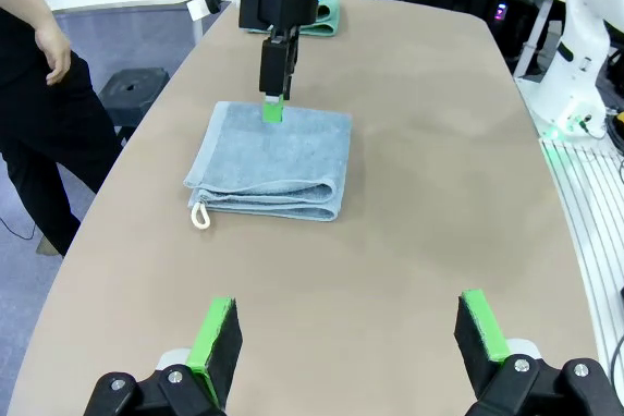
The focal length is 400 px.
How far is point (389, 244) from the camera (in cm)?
42.2
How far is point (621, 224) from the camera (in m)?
0.671
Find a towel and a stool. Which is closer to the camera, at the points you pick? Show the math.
Towel: pixel (255, 167), depth ≈ 47.1 cm
Stool: pixel (129, 93), depth ≈ 130.6 cm
Compare the depths: 47.1 < 130.6
Closer to the camera: towel
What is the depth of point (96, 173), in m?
0.884
